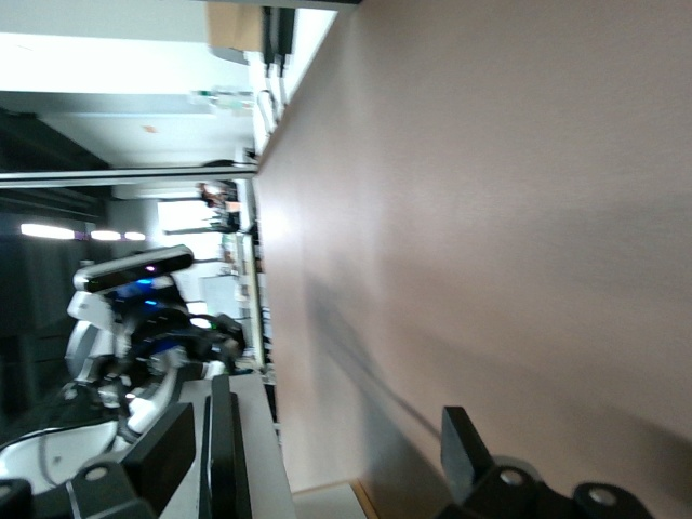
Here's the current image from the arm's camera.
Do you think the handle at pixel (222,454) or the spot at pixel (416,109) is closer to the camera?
The handle at pixel (222,454).
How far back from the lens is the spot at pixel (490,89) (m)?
0.198 metres.
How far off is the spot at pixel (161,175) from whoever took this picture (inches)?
52.8 inches.
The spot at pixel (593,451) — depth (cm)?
15.9 centimetres.
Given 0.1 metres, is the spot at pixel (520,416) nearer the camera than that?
No.
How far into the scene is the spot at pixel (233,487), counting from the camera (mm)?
206 millimetres.
